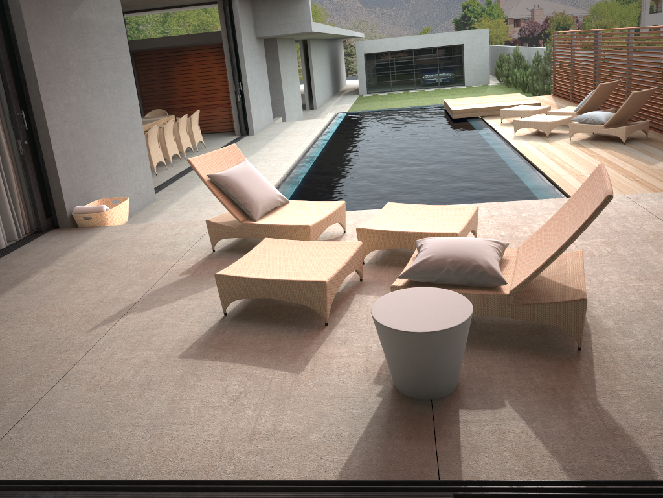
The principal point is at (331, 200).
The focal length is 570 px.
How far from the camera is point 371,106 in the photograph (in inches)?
949

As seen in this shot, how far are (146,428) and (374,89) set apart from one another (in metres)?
29.0

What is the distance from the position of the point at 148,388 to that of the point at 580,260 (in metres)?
2.51

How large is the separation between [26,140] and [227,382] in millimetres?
4202

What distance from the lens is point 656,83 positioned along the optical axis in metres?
9.79

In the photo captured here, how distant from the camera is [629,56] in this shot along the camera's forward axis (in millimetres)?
10783

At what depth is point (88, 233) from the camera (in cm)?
593

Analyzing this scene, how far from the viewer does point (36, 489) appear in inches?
91.0

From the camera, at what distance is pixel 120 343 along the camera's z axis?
137 inches

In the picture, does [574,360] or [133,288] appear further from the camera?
[133,288]

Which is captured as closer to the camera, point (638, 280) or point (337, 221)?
point (638, 280)

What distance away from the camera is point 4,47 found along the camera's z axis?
5641 millimetres

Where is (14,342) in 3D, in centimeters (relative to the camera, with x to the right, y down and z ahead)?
(-202, 90, 364)

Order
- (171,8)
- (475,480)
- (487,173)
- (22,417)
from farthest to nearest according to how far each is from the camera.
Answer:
(171,8) → (487,173) → (22,417) → (475,480)

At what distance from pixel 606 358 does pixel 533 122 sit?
8153 millimetres

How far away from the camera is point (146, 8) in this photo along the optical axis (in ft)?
46.8

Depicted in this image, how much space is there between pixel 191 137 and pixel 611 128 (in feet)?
26.4

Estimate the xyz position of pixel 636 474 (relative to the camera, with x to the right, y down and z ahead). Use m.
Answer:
(1.12, 1.00, 2.10)

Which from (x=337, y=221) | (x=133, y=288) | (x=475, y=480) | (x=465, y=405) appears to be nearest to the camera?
(x=475, y=480)

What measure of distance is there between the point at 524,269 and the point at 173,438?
198cm

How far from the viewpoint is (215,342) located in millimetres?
3383

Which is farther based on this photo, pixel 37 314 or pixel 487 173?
pixel 487 173

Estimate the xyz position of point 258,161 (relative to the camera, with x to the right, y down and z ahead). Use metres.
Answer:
(-1.36, -0.74, 10.69)
